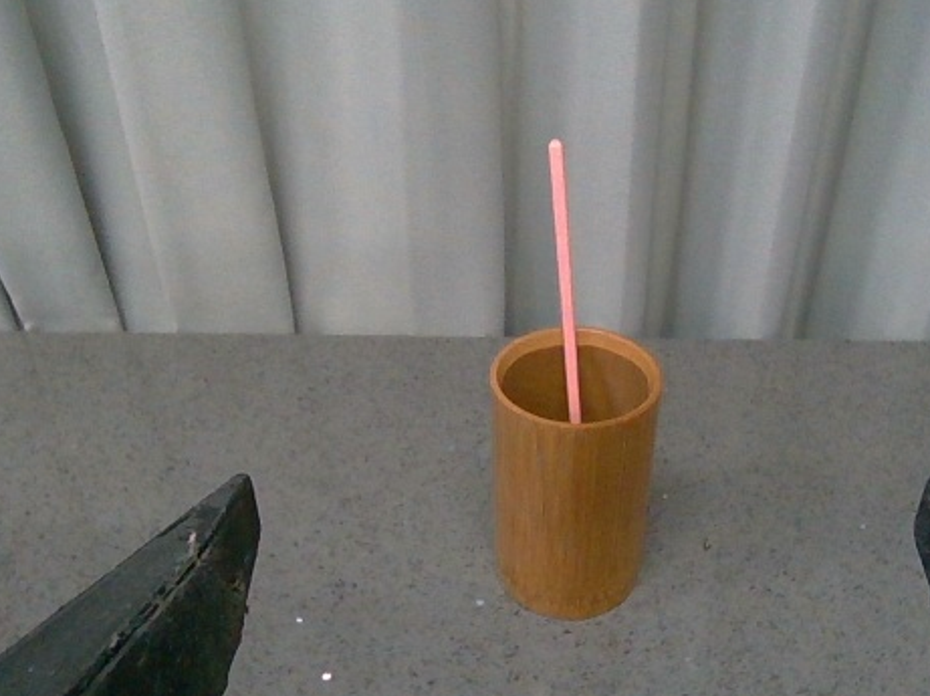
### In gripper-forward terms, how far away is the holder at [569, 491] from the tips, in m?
0.20

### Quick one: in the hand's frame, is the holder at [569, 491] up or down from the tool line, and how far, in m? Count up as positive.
-0.18

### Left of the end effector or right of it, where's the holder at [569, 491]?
right

